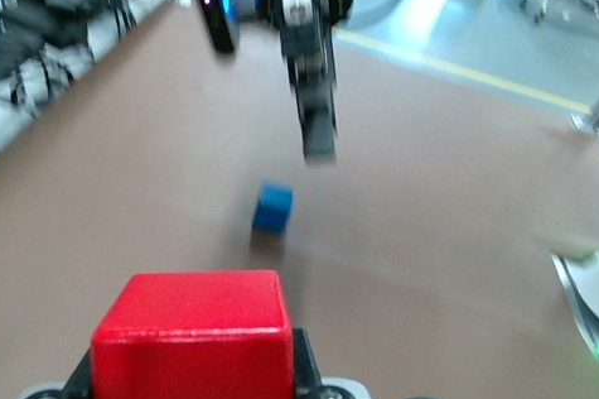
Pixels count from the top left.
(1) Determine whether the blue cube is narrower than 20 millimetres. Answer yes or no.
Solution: No
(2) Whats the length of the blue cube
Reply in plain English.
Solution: 74 millimetres or so.
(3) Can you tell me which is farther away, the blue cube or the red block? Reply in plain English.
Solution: The blue cube is further away.
